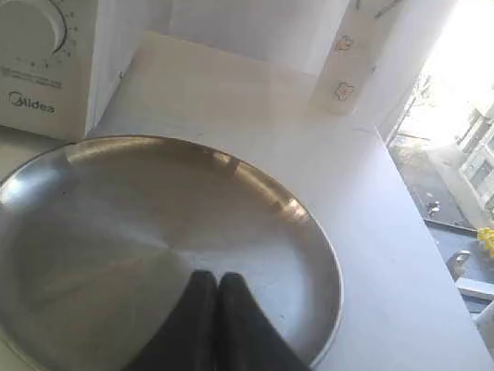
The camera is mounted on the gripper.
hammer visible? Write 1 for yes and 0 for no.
0

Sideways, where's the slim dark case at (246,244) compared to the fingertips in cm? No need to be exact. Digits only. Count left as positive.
not in this picture

